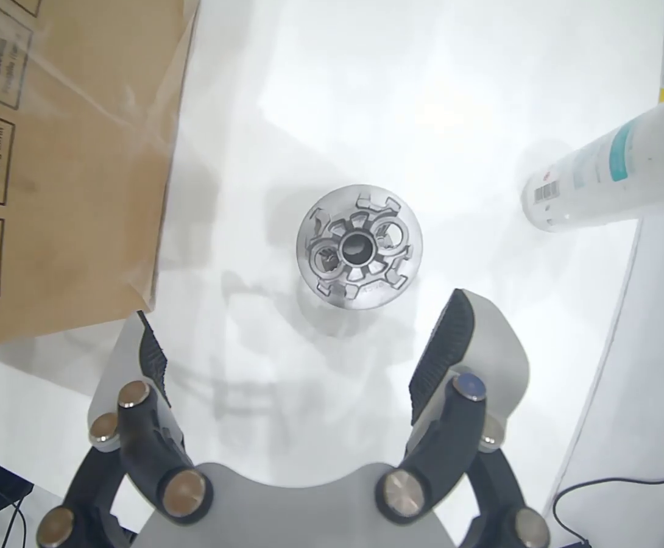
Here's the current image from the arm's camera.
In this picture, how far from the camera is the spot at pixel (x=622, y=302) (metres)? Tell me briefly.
Seen from the camera, the spot at pixel (x=622, y=302) lies at a depth of 0.187 m.
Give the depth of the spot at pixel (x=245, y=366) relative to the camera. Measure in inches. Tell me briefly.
Seen from the camera, the spot at pixel (x=245, y=366) lies at a depth of 8.2 in.
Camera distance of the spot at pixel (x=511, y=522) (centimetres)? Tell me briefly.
From the viewpoint of this photo, the spot at pixel (x=511, y=522) is 6.5 cm away.
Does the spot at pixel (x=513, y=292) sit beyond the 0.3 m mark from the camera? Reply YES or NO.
NO
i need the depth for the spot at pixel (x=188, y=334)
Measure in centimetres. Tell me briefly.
The spot at pixel (x=188, y=334) lies at roughly 21.0 cm from the camera.
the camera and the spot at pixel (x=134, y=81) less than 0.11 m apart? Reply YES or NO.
NO
